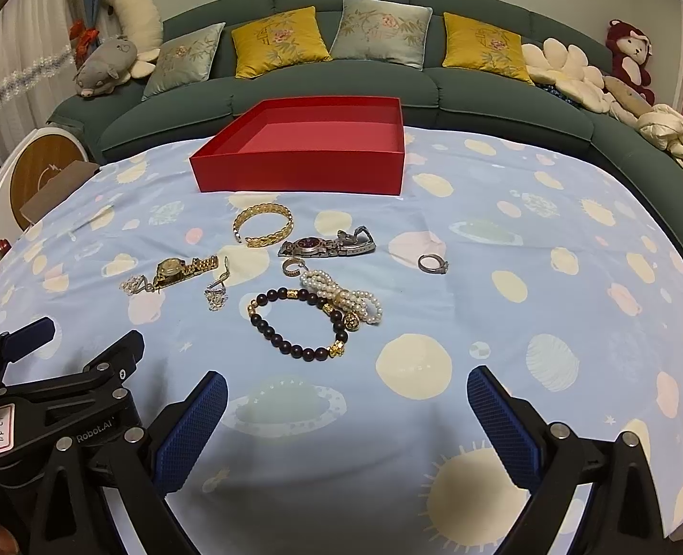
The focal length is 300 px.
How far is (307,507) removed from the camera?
0.387 ft

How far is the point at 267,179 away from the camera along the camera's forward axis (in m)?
0.30

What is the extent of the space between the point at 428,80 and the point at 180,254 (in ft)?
3.25

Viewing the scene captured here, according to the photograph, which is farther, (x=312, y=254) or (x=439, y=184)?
(x=439, y=184)

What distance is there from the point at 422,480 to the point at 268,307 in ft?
0.50

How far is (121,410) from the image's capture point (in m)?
0.08

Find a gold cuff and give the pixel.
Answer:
(262, 225)

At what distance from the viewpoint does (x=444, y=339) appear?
7.22 inches

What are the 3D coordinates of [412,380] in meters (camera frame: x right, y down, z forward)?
(0.042, 0.062, 0.166)

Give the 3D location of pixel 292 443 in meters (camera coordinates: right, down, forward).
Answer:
(-0.027, 0.091, 0.143)

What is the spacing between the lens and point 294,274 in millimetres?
226

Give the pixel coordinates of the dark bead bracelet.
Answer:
(296,325)

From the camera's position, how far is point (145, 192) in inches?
13.59

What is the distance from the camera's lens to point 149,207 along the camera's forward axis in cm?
31.9

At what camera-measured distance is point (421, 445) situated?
0.454ft

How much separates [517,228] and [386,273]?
0.16 m

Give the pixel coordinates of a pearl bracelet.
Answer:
(341, 296)

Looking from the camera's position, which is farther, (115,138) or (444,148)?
(115,138)

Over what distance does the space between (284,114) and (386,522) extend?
0.56 metres

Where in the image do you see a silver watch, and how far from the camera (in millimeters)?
(327, 246), 242 millimeters
